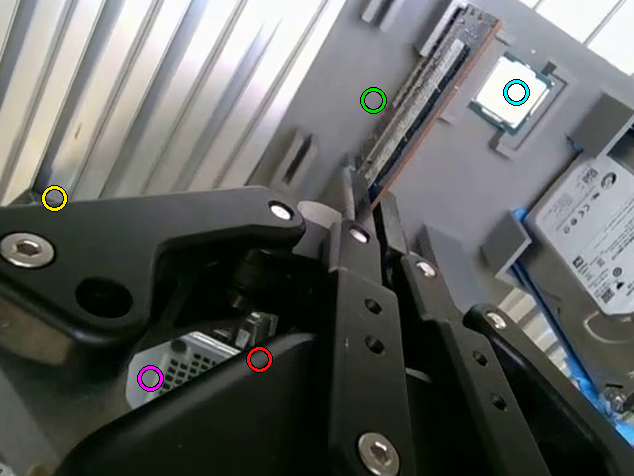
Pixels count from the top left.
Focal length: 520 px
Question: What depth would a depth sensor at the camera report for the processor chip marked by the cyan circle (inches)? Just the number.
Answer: 11.6

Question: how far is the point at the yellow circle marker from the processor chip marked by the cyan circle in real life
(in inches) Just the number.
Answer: 11.9

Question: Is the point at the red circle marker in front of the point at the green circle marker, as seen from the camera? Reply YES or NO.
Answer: YES

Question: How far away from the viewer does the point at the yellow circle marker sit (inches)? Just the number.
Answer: 13.8

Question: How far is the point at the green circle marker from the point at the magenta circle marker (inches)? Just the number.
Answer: 8.1

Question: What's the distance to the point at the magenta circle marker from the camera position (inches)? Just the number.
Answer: 11.7

